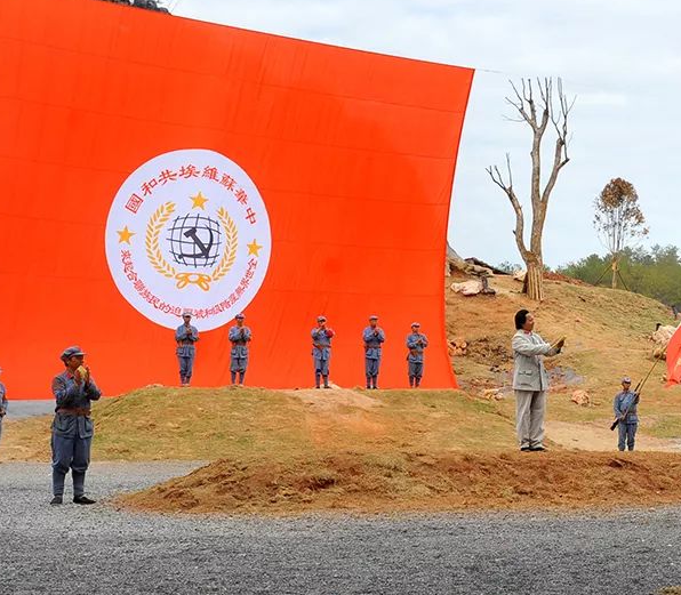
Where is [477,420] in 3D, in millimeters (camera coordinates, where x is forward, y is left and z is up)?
(24072, -2763, -2494)

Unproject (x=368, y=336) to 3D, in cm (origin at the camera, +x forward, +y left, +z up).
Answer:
(2718, -64, -88)

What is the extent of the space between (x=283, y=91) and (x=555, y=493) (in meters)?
16.5

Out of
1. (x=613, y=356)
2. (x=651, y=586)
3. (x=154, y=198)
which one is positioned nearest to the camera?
(x=651, y=586)

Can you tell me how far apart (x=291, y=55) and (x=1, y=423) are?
11.7 m

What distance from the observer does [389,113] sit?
28.9 meters

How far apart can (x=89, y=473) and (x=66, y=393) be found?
15.6 feet

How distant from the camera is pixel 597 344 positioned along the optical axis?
127 ft

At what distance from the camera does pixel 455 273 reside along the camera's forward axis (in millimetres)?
45646

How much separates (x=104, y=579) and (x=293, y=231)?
19.8 meters

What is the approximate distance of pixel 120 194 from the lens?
25718 millimetres

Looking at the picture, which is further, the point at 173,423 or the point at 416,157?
the point at 416,157

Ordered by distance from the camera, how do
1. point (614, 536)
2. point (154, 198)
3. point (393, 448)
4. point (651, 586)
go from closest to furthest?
point (651, 586) → point (614, 536) → point (393, 448) → point (154, 198)

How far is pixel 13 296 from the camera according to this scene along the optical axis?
24655 mm

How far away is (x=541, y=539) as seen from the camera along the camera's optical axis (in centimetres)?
1020

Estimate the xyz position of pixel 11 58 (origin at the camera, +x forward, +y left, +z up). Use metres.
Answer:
(24.88, 6.79, 4.95)

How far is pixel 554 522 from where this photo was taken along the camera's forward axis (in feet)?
37.7

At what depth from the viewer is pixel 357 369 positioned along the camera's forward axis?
28169 mm

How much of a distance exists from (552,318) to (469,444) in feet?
66.4

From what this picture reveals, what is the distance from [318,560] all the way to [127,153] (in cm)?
1800

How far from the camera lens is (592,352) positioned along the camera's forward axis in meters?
37.4

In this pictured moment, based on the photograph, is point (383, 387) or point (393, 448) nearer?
point (393, 448)

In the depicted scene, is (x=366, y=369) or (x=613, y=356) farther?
(x=613, y=356)
